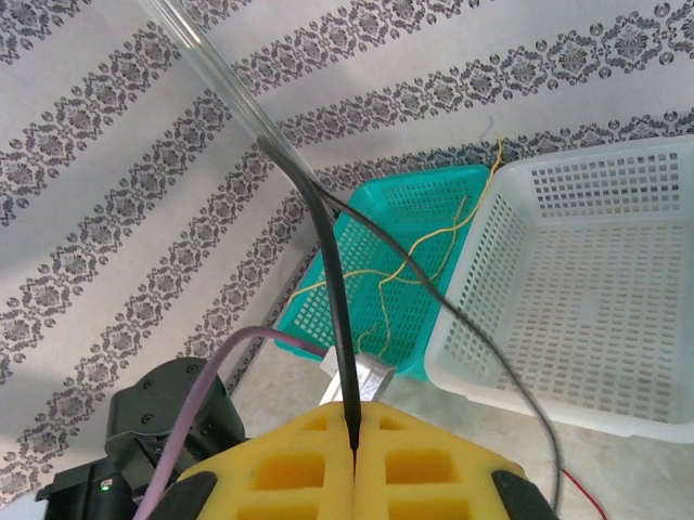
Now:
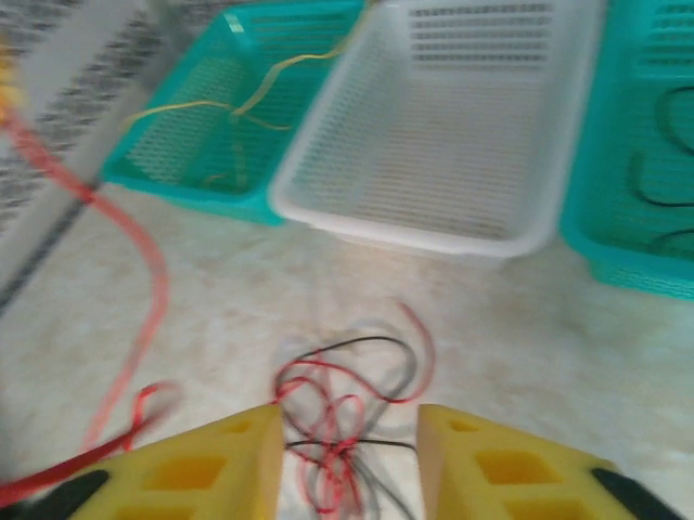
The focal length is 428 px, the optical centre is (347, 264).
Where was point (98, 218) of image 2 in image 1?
[269, 370]
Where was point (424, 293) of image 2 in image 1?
[589, 456]
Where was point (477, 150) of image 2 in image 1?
[621, 296]
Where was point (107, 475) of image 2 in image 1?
on the gripper
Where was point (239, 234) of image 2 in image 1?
[391, 386]
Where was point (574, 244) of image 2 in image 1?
out of view
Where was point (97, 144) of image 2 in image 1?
[262, 300]
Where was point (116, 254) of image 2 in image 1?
[285, 403]
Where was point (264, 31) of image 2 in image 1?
[395, 197]
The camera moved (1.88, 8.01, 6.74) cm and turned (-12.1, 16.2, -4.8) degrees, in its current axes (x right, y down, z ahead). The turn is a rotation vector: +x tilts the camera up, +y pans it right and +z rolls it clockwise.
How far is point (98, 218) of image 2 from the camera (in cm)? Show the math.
In image 1: (269, 370)
Lens distortion: small
Without the rotation = (269, 370) rotated by (12.1, -16.2, 4.8) degrees = (132, 270)
Disparity in y = 270 − 218 = 52 px
Pixels from centre = 270 − 264 = 6 px
Depth = (focal length × move down − pixels from centre × move ahead) / disparity = (428 × 8.01 − 6 × 6.74) / 52 = (3428.28 − 40.44) / 52 = 3387.84 / 52 = 65.2 cm
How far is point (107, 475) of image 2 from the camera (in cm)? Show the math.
In image 1: it moves with the camera, so can't triangulate
Depth by eye ≈ 6.2 cm
